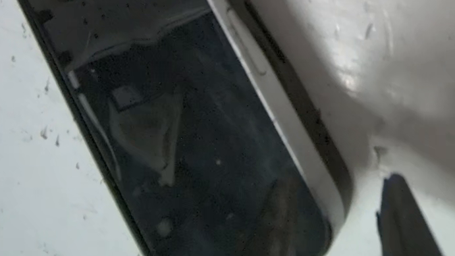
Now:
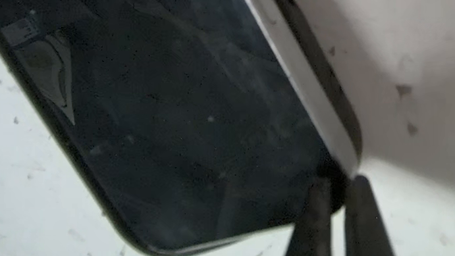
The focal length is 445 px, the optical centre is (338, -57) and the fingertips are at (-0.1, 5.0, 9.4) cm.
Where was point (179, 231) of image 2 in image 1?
out of view
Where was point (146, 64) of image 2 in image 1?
[169, 113]
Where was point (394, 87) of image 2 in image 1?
[372, 147]
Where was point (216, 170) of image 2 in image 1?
[226, 211]
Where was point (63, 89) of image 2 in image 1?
[111, 139]
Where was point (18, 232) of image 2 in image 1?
out of view
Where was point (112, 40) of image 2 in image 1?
[149, 96]
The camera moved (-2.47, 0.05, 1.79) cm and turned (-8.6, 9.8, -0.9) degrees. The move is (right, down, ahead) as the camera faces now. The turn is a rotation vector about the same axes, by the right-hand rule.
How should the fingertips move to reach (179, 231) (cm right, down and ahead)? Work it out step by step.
Match in image 1: out of view, so can't triangulate
Depth by eye ≈ 11.5 cm
Right of the camera ≈ -4.1 cm
Down from the camera ≈ 7.0 cm
From the fingertips = (right, down, depth) - fingertips = (-4.1, 7.0, 11.5) - (-0.1, 5.0, 9.4) = (-4.0, 2.0, 2.1) cm
Between the fingers? no
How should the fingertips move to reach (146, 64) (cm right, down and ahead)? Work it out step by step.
Match in image 1: (169, 113)
Lens distortion: small
With the camera's turn undone = (169, 113) rotated by (8.6, -9.8, 0.9) degrees = (83, 47)
Parallax in x = 83 - 146 = -63 px
Pixels from centre = 83 - 338 = -255 px
Depth = (focal length * move right - pixels from centre * move ahead) / parallax = (445 * (-2.47) - (-255) * 1.79) / (-63) = (-1099.15 - (-456.45)) / (-63) = -642.7 / (-63) = 10.2 cm
Right of the camera ≈ -4.4 cm
Down from the camera ≈ 2.6 cm
From the fingertips = (right, down, depth) - fingertips = (-4.4, 2.6, 10.2) - (-0.1, 5.0, 9.4) = (-4.3, -2.4, 0.8) cm
Between the fingers? no
